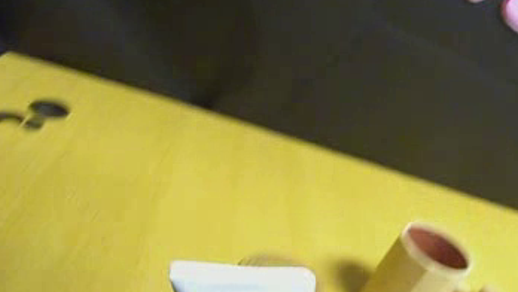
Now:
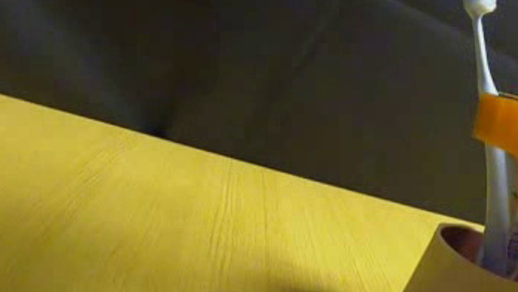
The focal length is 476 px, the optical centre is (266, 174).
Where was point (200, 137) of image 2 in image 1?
[237, 115]
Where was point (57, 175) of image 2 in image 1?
[139, 158]
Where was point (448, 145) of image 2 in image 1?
[437, 133]
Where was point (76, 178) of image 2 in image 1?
[153, 160]
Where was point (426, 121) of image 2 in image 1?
[416, 117]
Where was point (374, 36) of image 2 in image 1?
[383, 52]
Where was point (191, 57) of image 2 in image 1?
[236, 57]
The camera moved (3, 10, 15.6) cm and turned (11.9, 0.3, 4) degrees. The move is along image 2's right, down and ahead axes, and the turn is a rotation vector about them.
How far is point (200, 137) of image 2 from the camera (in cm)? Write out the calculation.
Match in image 1: (237, 115)
Lens distortion: too large to triangulate
Estimated depth: about 55.8 cm
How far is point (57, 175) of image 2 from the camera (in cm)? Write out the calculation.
Match in image 1: (139, 158)
Lens distortion: too large to triangulate
Estimated depth: about 37.8 cm
